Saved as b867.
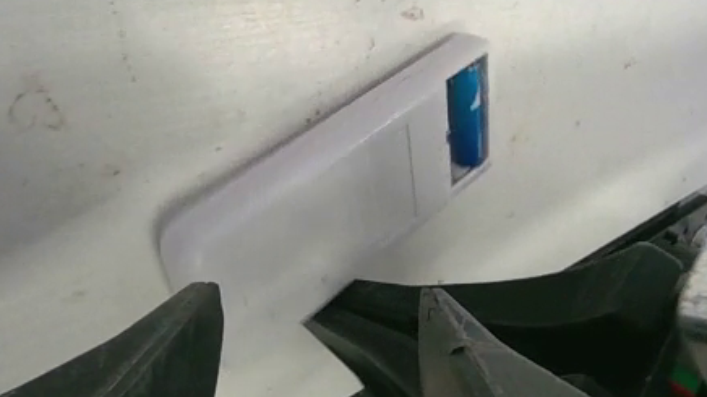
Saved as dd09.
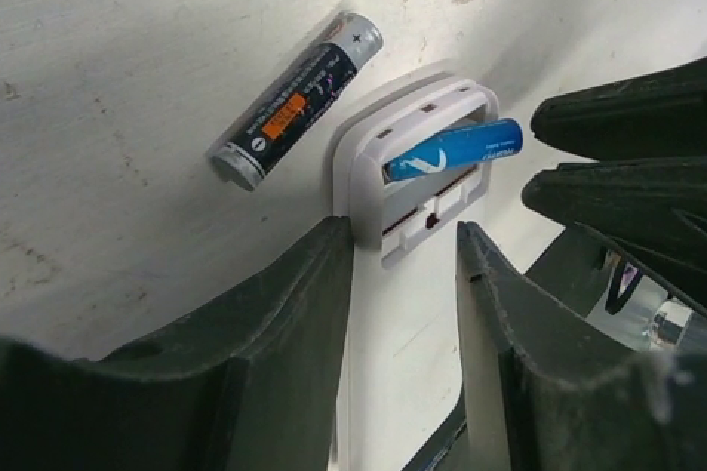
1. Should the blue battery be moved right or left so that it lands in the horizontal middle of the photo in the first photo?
Left.
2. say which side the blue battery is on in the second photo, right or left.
Right.
